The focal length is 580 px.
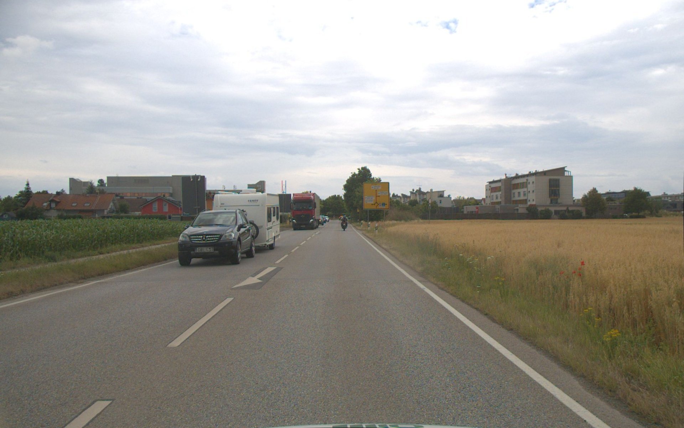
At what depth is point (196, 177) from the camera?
30.4 meters

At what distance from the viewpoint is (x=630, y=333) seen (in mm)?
6723

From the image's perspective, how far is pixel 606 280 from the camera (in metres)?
8.73

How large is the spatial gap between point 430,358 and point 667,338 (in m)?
2.80

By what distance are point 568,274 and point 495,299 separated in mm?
1235

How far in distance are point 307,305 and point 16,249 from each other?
62.9ft

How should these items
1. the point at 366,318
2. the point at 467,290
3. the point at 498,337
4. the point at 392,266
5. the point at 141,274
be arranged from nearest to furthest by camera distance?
the point at 498,337
the point at 366,318
the point at 467,290
the point at 141,274
the point at 392,266

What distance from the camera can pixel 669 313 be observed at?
6473 millimetres

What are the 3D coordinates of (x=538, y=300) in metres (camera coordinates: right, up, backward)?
(3.06, -1.38, -9.25)

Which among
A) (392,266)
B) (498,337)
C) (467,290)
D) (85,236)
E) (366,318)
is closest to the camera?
(498,337)

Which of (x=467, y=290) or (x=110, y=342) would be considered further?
(x=467, y=290)

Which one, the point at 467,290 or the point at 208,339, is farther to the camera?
the point at 467,290

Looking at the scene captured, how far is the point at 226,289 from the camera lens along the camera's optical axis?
38.5 feet

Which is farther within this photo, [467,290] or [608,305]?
[467,290]

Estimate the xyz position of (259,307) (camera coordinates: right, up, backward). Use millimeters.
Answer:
(-1439, -1510, -9446)

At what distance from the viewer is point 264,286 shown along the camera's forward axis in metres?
12.2

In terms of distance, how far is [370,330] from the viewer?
7.59 metres

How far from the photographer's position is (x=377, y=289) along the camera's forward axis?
11.9 meters

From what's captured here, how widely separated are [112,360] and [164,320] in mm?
2369

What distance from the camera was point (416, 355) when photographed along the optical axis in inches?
250

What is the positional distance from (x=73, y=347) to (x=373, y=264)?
1230cm

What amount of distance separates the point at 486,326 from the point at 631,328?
1.86 meters

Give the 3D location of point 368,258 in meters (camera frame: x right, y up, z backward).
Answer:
(0.77, -1.65, -20.87)
